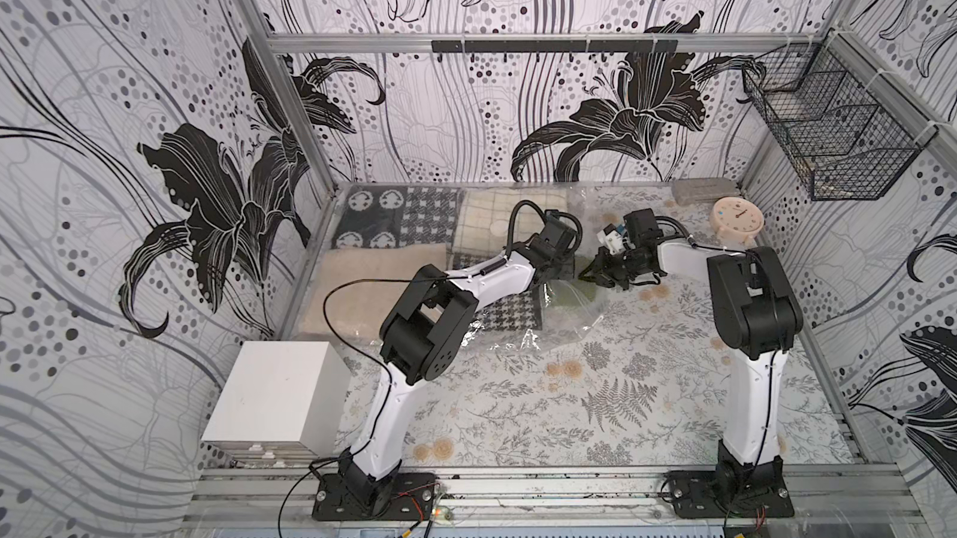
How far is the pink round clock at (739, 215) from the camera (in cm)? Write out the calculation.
True size ≈ 12.8 cm
Opposite edges: (714, 215), (764, 215)
Size in the image = 764 − 714 = 50 px
Focal length ≈ 440 px
Distance from the camera = focal length × true size / size in the image = 440 × 12.8 / 50 = 112.6 cm
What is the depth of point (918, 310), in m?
0.739
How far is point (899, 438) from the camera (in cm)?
77.4
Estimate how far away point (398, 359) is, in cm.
58.2
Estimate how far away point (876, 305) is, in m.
0.829
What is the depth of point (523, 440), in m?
0.814
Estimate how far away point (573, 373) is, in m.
0.893
